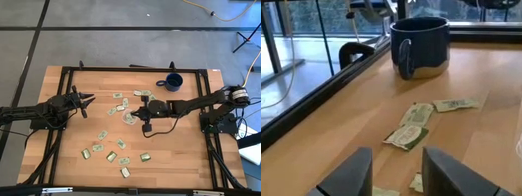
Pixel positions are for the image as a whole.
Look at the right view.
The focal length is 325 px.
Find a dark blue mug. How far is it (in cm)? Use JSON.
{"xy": [422, 47], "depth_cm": 54.2}
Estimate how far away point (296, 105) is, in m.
0.500
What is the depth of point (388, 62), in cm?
67.0
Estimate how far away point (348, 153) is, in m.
0.397
